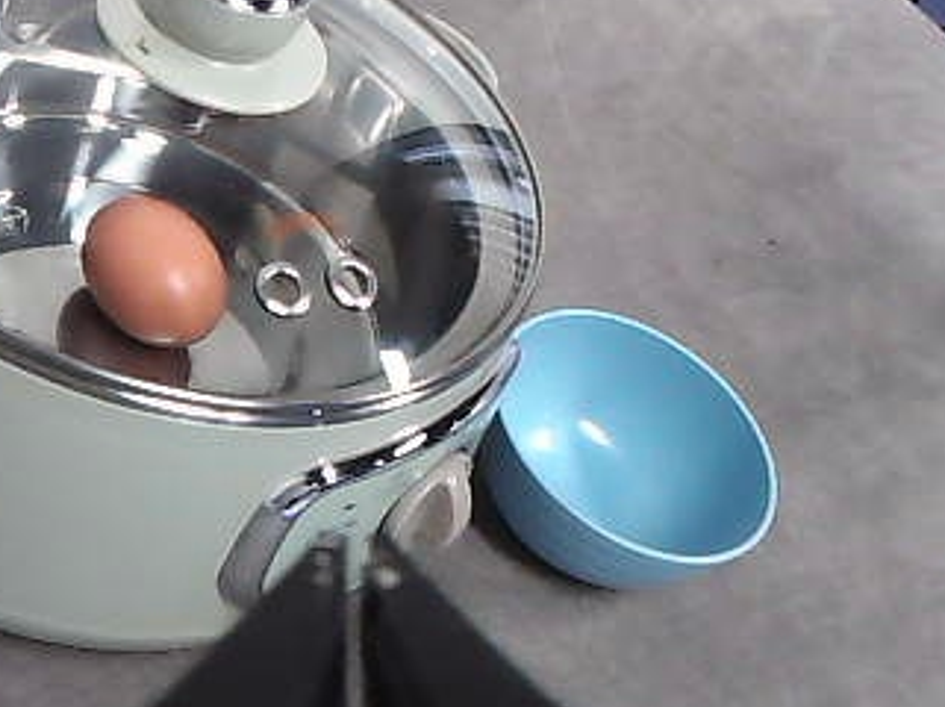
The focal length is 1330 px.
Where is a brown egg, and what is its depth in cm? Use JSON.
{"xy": [151, 263], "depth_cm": 43.8}
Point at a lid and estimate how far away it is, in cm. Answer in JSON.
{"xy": [10, 54], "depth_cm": 46.3}
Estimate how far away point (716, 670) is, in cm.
51.3
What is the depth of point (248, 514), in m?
0.366
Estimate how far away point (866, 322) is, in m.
0.710
